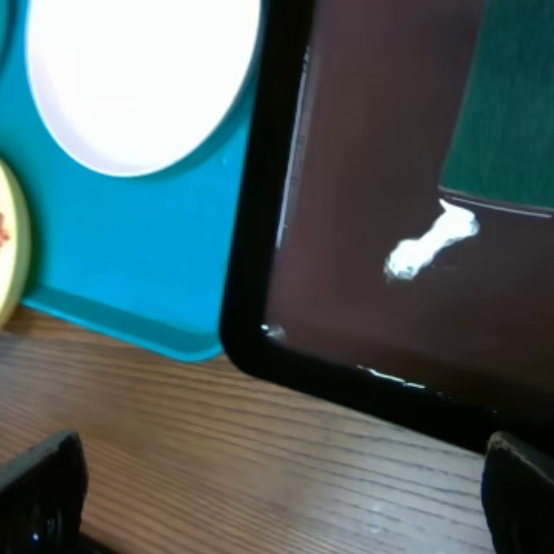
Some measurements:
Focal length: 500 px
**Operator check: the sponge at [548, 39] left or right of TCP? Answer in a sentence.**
To reach the sponge, the hand has to go right.

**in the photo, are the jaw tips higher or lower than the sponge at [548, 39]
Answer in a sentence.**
In the photo, the jaw tips appear lower than the sponge at [548, 39].

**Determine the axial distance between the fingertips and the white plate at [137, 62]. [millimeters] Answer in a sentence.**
Along the gripper's pointing direction, the white plate at [137, 62] lies ahead of the fingertips by 287 millimeters.

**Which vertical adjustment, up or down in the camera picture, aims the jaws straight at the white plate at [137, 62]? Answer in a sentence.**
Per the wrist feed, pointing the jaws at the white plate at [137, 62] needs a move up.

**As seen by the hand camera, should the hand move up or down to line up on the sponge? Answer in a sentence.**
In the wrist camera image, pointing straight at the sponge requires the gripper to move up.

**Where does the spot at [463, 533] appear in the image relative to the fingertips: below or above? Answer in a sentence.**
The spot at [463, 533] appears below the fingertips in the image.

